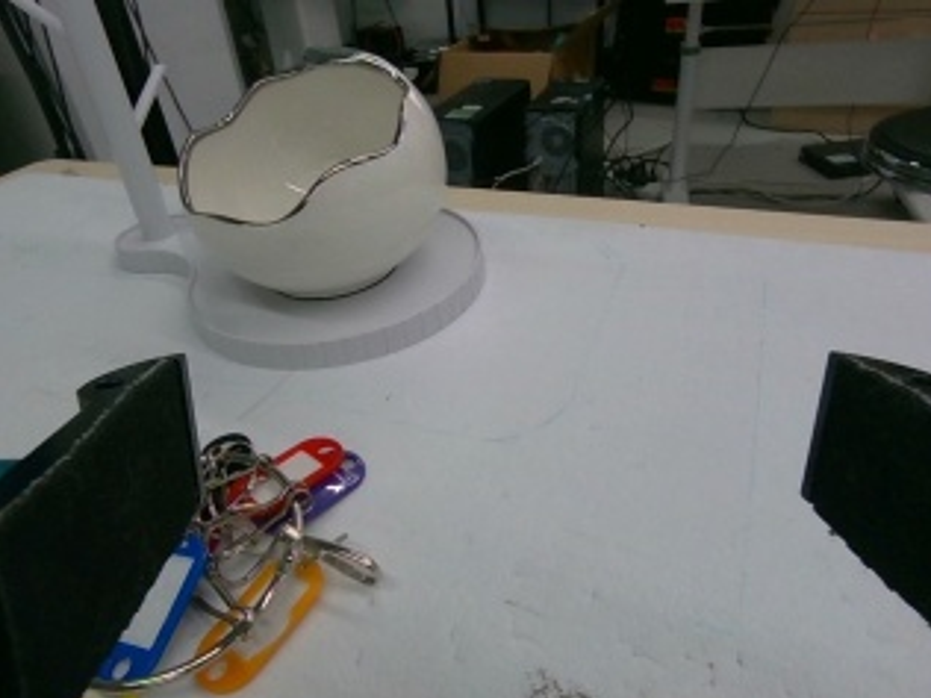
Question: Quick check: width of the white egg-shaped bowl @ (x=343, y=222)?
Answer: 12.2 cm

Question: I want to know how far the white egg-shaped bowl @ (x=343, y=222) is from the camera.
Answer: 28.3 cm

